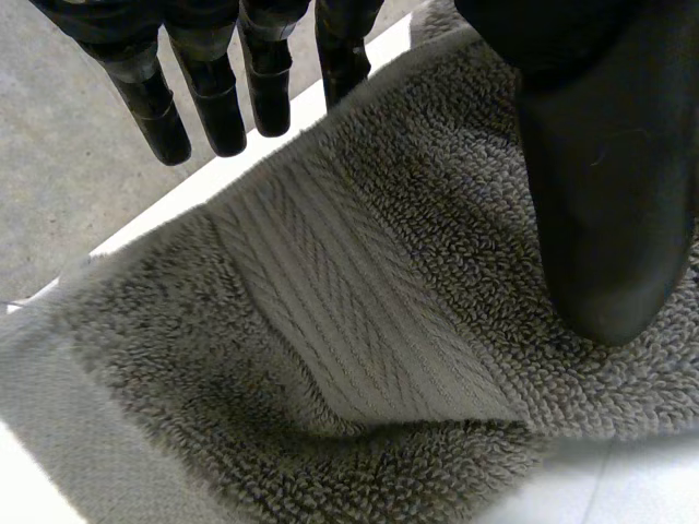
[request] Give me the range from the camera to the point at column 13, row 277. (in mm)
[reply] 455mm
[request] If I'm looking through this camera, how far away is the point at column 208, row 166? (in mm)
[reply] 570mm
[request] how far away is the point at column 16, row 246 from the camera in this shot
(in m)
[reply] 0.45m
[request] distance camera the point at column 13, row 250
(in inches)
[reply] 18in
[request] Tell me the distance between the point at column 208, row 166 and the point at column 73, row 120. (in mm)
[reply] 156mm
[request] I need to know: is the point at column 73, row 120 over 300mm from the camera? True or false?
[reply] true
